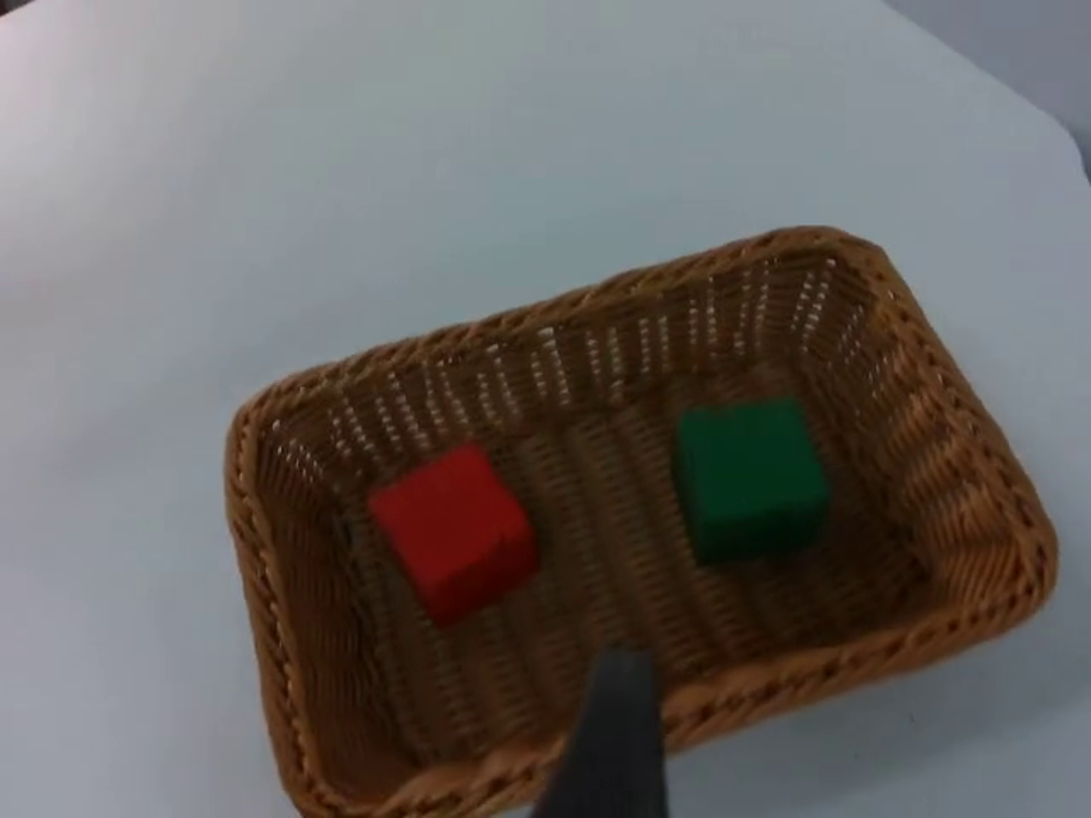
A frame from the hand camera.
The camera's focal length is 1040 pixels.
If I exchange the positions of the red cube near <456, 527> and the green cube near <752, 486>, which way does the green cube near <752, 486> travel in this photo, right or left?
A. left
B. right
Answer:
A
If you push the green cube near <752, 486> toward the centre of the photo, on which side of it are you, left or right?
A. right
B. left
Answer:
A
